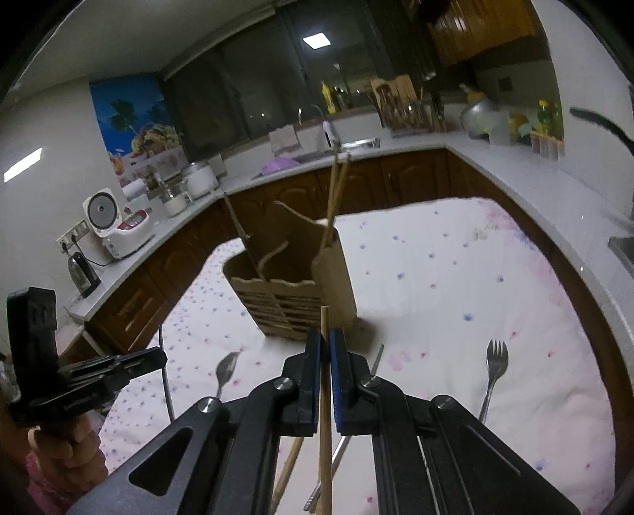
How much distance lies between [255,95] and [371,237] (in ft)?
6.36

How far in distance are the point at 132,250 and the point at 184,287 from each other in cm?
37.2

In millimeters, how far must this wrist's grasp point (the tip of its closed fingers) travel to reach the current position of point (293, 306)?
172

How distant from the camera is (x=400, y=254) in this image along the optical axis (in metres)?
0.44

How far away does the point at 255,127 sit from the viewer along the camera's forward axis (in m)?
1.81

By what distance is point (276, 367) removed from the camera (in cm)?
31.9

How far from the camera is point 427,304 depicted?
0.33m

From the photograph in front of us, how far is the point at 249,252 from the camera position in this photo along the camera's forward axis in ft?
1.11

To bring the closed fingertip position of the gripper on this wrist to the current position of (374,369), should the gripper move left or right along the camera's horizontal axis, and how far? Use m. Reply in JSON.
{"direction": "right", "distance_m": 0.063}

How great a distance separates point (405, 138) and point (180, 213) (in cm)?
155.2

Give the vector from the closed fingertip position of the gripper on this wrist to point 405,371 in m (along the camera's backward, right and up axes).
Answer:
(-0.129, 0.098, -0.080)

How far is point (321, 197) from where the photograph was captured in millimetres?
1351

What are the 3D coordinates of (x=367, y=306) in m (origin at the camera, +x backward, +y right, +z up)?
(-0.365, 0.070, -0.052)

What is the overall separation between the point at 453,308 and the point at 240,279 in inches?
11.62

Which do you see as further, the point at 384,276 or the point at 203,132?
the point at 203,132

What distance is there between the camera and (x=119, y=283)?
0.82 m

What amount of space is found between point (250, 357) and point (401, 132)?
5.164ft

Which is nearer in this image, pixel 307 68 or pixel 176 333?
pixel 176 333

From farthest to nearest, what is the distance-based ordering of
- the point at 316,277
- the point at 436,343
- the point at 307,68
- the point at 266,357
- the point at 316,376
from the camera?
the point at 307,68 → the point at 266,357 → the point at 436,343 → the point at 316,277 → the point at 316,376

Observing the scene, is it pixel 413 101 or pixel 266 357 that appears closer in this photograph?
pixel 266 357

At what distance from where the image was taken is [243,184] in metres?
1.44

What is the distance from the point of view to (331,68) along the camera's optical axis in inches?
54.61

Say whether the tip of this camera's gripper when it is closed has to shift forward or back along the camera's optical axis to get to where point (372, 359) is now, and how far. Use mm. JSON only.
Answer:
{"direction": "forward", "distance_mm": 159}

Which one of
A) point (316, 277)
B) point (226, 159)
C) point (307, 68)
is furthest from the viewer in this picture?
point (226, 159)

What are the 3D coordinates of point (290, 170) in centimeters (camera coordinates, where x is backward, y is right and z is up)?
(-129.6, -17.5, 57.8)

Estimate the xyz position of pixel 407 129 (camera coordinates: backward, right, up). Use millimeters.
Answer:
(-1314, 558, 923)

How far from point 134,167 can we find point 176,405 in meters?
2.03
